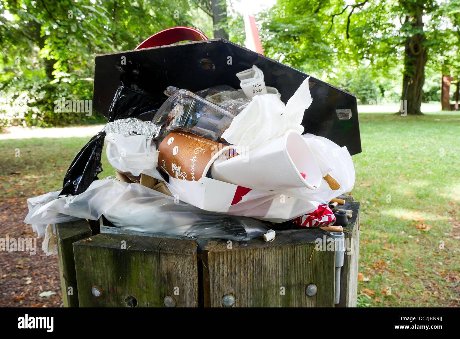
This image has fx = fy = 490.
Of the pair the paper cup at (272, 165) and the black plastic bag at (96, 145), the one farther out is the black plastic bag.
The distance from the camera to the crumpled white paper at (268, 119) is 0.620 m.
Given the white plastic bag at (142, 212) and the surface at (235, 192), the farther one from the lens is the white plastic bag at (142, 212).
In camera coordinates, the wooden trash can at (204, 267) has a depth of 0.702 m.
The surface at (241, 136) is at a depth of 0.635 m.
